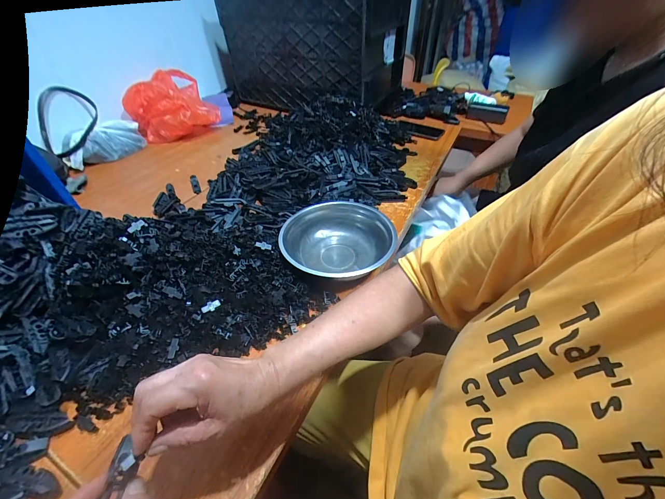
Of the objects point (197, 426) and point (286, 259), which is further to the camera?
point (286, 259)

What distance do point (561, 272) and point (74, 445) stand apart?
52.5cm

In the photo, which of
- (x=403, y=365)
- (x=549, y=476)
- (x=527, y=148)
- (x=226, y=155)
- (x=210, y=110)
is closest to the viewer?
(x=549, y=476)

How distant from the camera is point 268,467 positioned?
1.063ft

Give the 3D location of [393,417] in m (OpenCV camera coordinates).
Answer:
(0.091, 0.248, 0.435)

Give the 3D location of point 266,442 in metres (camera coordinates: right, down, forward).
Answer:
(-0.077, 0.226, 0.344)

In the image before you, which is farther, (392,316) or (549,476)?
(392,316)

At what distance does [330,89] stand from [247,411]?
1049 mm

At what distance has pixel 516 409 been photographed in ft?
0.68

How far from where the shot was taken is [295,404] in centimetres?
37.1

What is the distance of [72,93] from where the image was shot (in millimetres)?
892

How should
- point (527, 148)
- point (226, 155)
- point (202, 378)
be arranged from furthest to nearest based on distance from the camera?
1. point (226, 155)
2. point (527, 148)
3. point (202, 378)

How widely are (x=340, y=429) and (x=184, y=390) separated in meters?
0.30

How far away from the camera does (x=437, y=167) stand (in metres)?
0.85

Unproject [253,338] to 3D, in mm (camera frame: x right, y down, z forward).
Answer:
(-114, 130, 429)

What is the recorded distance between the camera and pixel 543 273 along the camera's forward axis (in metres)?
0.22

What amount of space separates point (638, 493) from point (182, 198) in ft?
2.70

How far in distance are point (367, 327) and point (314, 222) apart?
1.006ft

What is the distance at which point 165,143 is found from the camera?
1004mm

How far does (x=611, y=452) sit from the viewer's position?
6.30 inches

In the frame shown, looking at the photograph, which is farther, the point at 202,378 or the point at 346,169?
the point at 346,169

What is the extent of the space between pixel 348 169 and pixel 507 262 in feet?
1.77

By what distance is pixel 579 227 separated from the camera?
20.1 cm
